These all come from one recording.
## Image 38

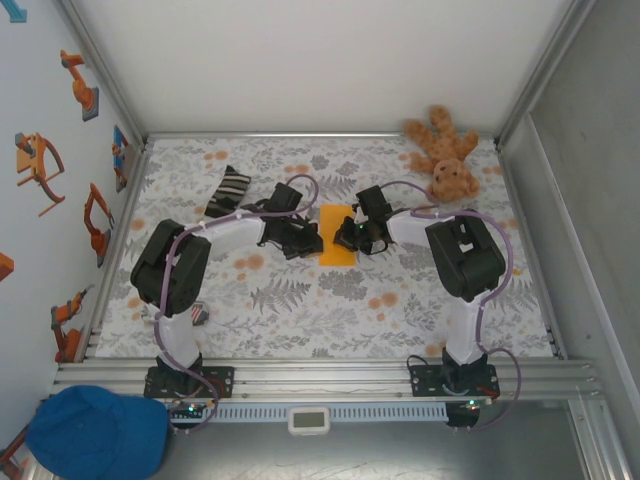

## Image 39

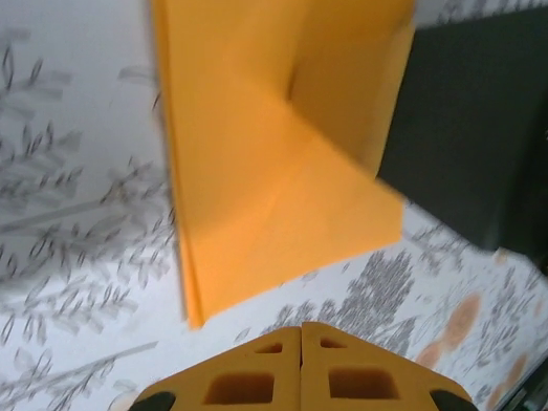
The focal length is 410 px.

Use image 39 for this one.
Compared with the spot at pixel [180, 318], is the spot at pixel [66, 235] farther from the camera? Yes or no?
no
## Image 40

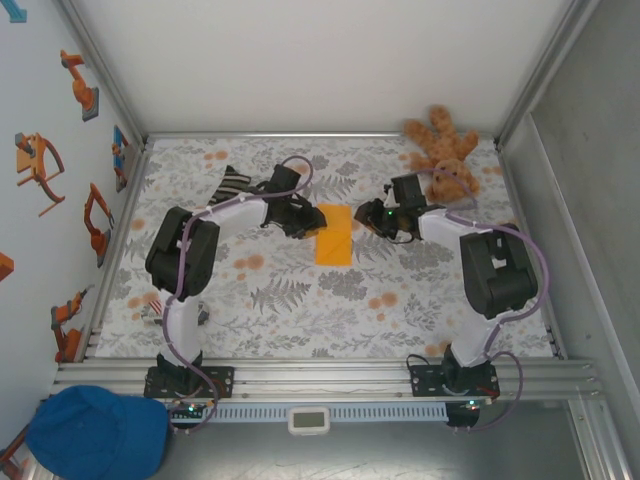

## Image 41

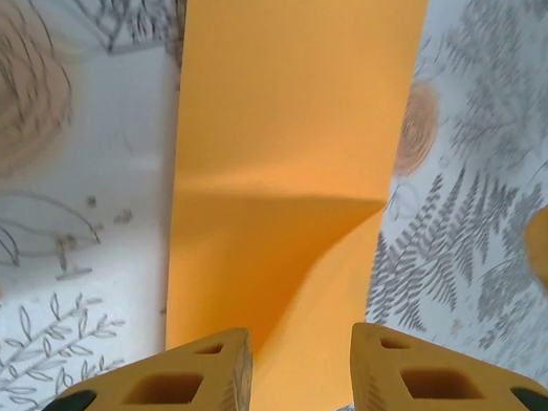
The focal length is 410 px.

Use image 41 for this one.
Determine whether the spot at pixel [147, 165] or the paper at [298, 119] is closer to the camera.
the spot at pixel [147, 165]
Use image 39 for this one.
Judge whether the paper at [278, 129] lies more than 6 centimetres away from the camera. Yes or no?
yes
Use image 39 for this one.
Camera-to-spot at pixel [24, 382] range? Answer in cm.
around 10.5 centimetres
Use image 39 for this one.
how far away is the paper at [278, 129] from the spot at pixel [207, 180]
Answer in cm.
around 2.7 centimetres
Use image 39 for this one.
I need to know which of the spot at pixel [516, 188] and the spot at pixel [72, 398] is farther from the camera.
the spot at pixel [72, 398]
